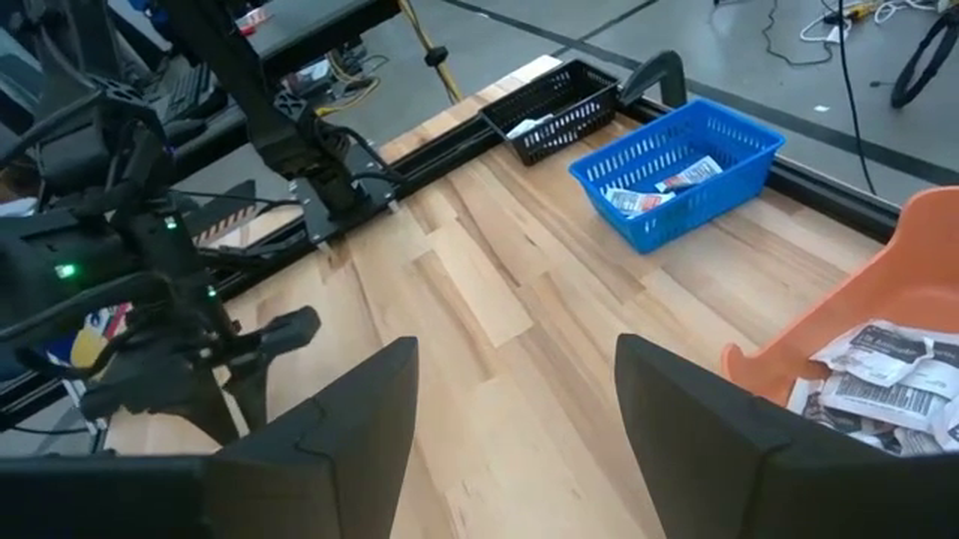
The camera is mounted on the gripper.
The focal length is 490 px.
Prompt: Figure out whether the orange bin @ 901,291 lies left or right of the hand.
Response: Right!

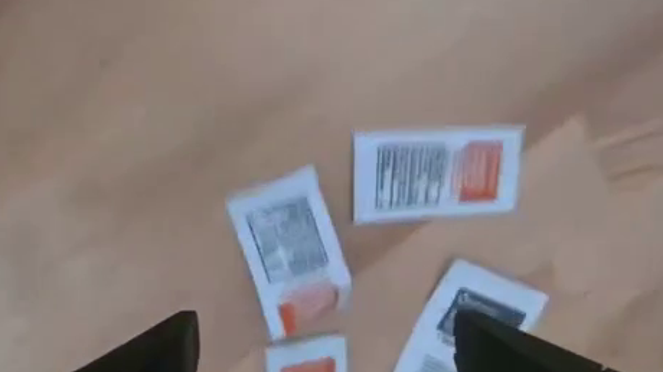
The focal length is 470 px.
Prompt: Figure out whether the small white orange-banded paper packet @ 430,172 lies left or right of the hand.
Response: Right!

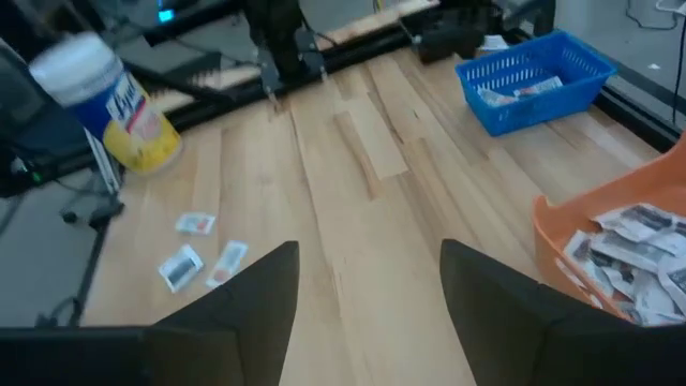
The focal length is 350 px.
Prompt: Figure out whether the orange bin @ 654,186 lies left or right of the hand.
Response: Right!

